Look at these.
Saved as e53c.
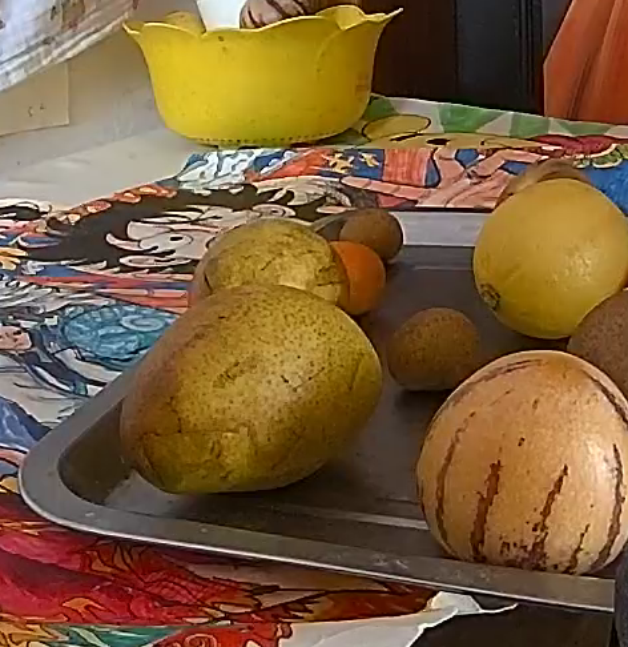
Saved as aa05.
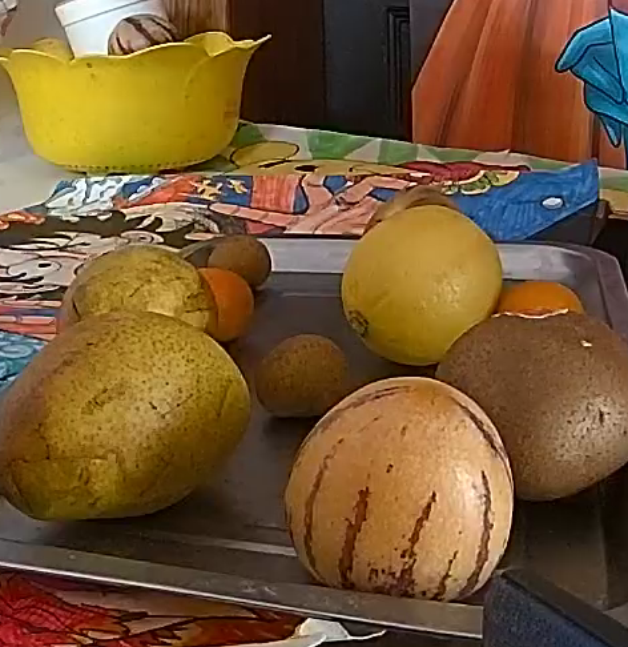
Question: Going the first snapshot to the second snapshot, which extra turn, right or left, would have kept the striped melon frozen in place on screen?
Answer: left

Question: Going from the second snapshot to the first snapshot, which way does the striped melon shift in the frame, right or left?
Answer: right

